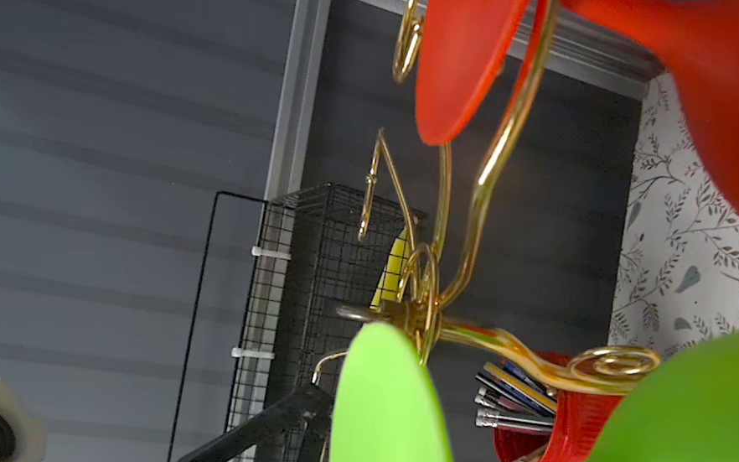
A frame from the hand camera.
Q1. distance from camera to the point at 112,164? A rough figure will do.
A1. 0.55 meters

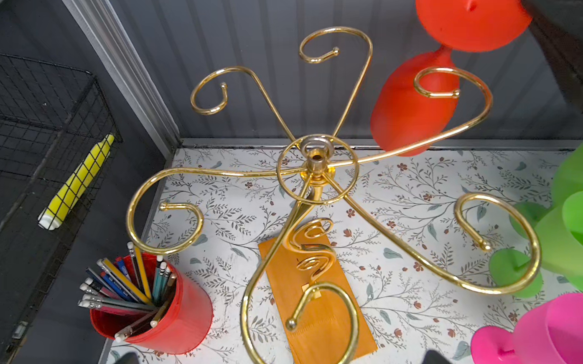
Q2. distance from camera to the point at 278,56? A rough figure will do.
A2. 0.52 meters

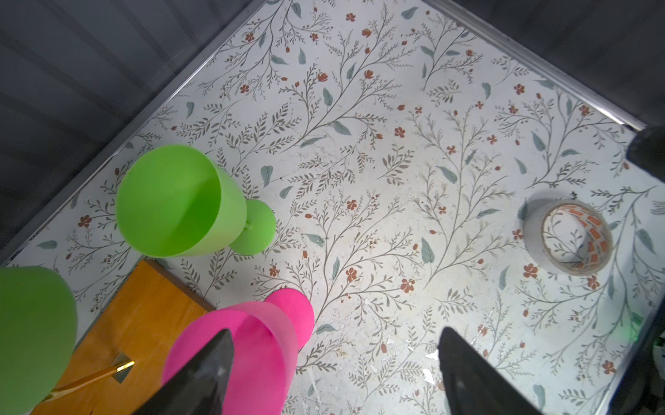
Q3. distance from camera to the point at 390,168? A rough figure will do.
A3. 0.35 meters

